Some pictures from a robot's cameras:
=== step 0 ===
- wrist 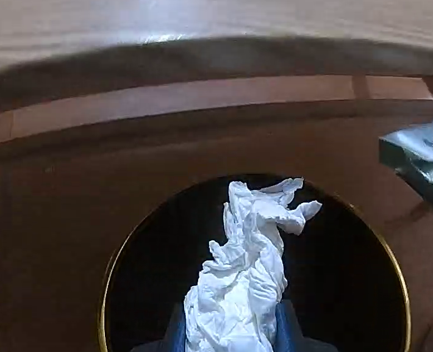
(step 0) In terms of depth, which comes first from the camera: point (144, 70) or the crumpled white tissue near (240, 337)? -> The crumpled white tissue near (240, 337)
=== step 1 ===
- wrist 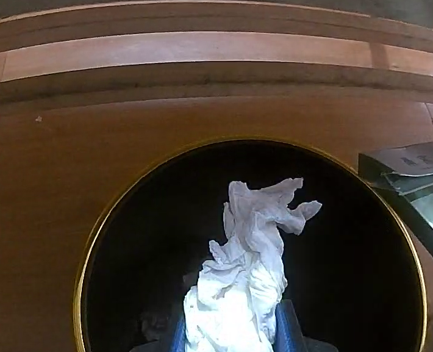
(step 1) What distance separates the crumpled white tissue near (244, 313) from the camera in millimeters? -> 108mm
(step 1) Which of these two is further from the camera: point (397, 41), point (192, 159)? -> Point (397, 41)
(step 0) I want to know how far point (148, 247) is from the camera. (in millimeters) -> 297mm
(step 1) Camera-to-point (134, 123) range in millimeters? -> 548mm
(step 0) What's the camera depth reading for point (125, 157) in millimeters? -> 610mm
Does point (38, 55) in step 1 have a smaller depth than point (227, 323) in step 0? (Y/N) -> N
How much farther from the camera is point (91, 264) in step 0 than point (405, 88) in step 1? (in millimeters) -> 147mm
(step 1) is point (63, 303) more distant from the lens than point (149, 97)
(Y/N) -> Y
